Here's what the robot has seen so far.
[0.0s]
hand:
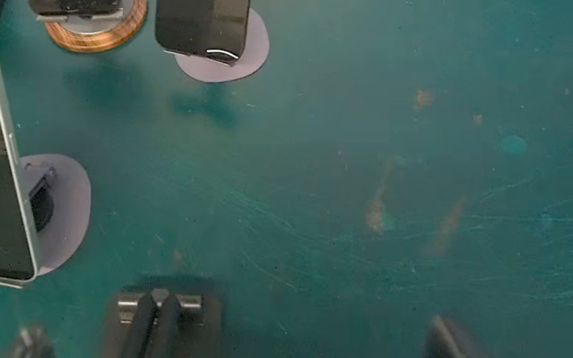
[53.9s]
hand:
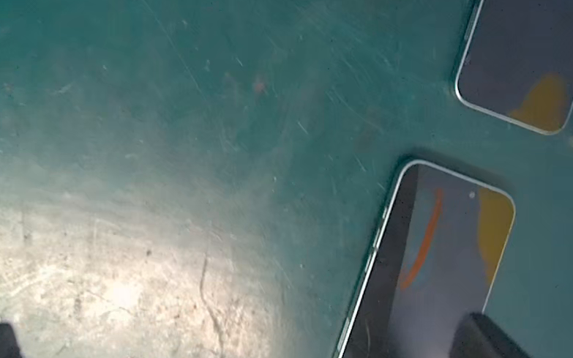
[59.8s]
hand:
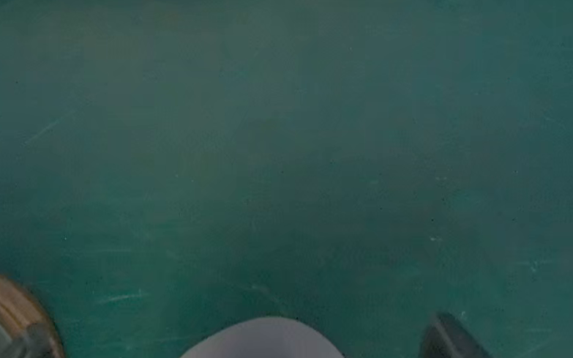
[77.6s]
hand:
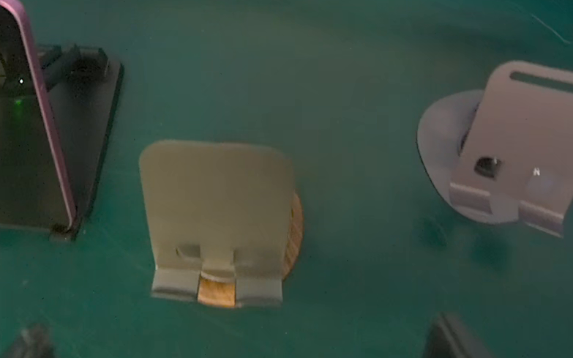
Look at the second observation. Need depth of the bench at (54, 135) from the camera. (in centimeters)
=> 26.6 cm
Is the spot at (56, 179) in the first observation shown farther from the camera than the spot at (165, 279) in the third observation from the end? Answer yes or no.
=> Yes
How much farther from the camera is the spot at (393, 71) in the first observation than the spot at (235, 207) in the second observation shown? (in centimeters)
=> 11.8 cm
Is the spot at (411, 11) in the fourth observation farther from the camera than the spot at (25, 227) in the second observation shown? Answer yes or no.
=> Yes
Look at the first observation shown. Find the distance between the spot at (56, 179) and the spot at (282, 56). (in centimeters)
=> 20.0 cm
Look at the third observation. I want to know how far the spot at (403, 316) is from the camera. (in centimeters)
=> 21.2 cm
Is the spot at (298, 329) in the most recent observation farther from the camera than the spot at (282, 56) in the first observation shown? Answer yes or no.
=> No
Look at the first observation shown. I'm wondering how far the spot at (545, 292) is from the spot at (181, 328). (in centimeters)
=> 22.4 cm
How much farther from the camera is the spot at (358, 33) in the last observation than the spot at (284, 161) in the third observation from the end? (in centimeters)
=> 8.1 cm
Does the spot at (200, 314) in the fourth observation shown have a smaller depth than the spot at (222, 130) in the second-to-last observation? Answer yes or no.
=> No
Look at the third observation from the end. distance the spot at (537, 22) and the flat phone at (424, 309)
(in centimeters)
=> 17.0 cm
